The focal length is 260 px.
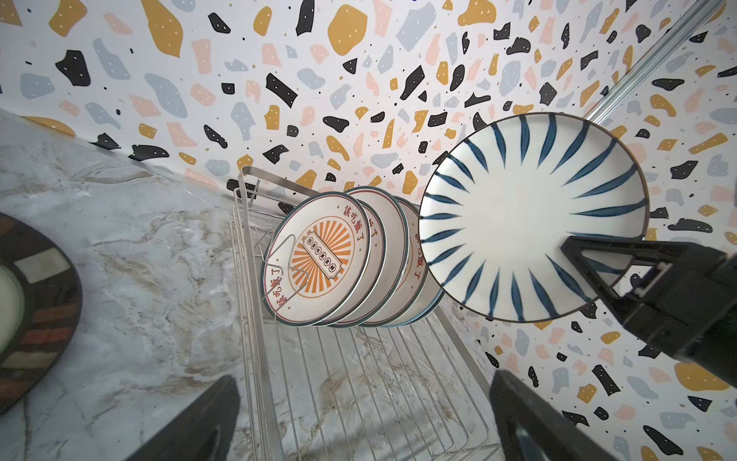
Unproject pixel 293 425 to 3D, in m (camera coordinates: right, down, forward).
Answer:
(-0.078, 0.189, 0.282)

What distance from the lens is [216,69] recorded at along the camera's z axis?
15.29 inches

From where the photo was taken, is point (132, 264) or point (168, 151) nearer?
point (132, 264)

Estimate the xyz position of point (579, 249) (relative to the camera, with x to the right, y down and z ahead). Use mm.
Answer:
(191, 8, 228)

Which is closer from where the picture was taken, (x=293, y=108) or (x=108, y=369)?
(x=108, y=369)

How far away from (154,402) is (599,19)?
920 millimetres

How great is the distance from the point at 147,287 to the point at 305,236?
189mm

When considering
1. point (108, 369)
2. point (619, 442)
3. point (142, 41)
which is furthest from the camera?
point (619, 442)

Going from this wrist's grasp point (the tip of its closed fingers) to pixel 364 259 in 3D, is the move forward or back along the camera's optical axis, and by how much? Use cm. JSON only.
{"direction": "forward", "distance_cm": 20.7}

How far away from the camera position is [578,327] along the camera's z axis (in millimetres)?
595

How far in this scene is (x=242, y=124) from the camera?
447 mm

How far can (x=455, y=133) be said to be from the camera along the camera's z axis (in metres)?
0.59

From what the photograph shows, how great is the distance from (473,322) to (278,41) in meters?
0.81

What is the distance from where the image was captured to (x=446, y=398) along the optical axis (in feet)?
1.51

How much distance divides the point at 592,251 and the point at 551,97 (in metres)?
0.56

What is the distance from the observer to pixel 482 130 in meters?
0.27

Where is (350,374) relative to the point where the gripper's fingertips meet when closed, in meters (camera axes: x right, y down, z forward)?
(-0.020, 0.131, 0.278)

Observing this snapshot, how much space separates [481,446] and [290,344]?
13.58 inches

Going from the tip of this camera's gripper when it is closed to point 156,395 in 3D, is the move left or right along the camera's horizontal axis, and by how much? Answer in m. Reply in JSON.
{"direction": "left", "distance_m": 0.188}

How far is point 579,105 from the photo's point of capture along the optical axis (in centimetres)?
65.3

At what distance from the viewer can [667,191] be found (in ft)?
1.80

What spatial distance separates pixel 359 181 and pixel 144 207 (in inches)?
15.30

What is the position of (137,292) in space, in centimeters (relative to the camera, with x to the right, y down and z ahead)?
(-24.5, 5.3, 27.9)

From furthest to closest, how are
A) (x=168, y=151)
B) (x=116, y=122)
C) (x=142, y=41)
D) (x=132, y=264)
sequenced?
(x=168, y=151)
(x=116, y=122)
(x=142, y=41)
(x=132, y=264)

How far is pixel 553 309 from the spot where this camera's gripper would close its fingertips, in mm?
226

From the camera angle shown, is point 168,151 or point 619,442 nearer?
point 168,151

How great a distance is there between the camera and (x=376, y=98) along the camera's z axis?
0.49 meters
